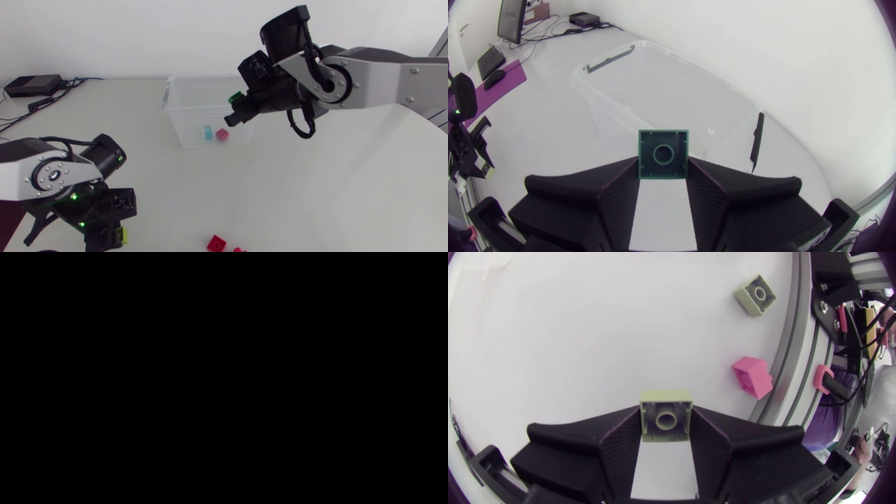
the pale green brick near x=666, y=414 depth estimate: 10 centimetres
depth to the surface at x=629, y=379: 14 centimetres
farthest of the grey-green brick near x=756, y=294 and the surface at x=596, y=424: the grey-green brick near x=756, y=294
shallower of the pink brick near x=753, y=376 and the surface at x=674, y=343: the pink brick near x=753, y=376
the white desk near x=588, y=336 distance from viewpoint: 13 centimetres
